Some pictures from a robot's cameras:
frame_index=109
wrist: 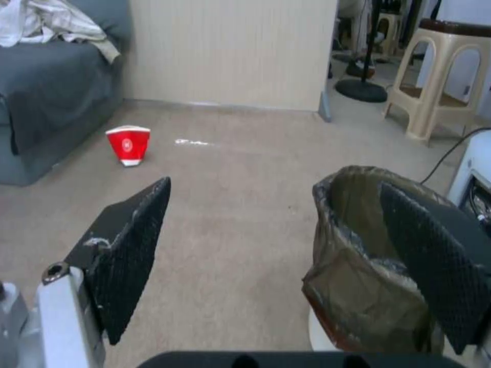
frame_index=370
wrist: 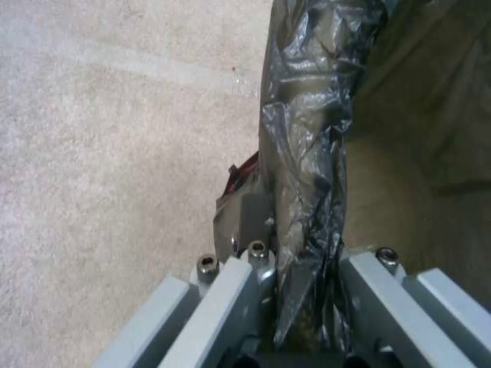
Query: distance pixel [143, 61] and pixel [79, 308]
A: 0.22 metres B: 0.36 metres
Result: B
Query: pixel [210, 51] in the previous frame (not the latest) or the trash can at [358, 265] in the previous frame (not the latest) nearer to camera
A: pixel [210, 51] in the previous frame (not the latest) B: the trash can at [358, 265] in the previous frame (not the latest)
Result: B
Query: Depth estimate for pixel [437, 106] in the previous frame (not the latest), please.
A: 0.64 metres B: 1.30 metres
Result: B
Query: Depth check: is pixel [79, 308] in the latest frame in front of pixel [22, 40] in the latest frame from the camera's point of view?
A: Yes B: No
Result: A
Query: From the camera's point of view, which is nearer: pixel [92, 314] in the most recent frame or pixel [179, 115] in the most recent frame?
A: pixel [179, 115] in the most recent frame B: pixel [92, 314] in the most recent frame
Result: B
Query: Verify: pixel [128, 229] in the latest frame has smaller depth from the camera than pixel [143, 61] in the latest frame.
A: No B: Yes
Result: B
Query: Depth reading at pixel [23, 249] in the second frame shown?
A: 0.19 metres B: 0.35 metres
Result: B
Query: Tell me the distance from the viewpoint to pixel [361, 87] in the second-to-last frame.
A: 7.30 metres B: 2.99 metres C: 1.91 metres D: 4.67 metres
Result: C
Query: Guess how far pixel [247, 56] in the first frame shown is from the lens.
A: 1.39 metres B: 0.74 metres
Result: A
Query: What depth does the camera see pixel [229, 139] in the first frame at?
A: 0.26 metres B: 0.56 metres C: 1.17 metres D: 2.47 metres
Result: C
